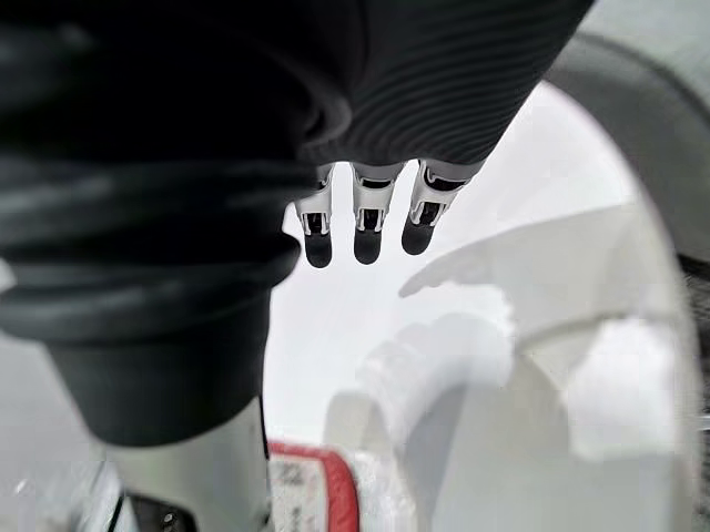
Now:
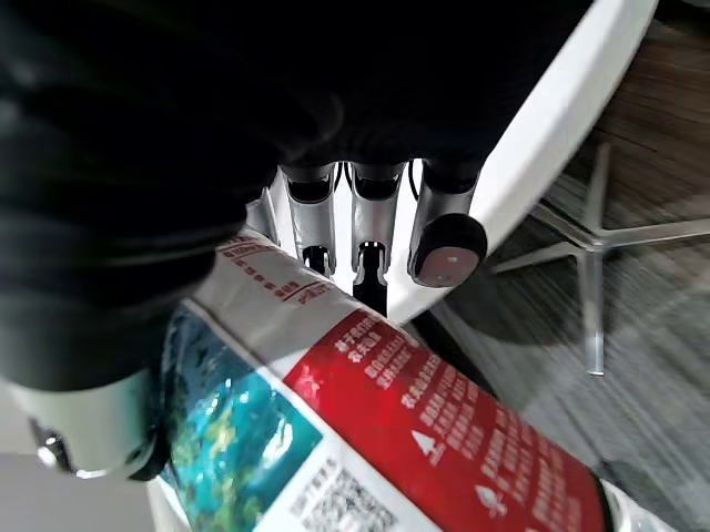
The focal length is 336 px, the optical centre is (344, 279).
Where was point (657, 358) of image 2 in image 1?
out of view
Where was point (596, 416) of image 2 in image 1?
out of view
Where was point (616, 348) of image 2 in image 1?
out of view
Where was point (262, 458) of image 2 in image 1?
out of view
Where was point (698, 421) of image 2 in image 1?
out of view
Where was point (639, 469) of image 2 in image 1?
out of view
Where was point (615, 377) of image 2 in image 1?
out of view
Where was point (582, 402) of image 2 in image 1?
out of view
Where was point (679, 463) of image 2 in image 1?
out of view
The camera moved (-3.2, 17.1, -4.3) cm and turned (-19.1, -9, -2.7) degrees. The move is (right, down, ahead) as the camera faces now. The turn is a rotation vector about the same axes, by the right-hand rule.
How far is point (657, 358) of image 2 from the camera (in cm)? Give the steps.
Match in image 1: out of view, so can't triangulate
Depth by eye ≈ 52.6 cm
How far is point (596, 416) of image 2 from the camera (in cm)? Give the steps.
Match in image 1: out of view, so can't triangulate
Depth by eye ≈ 57.6 cm
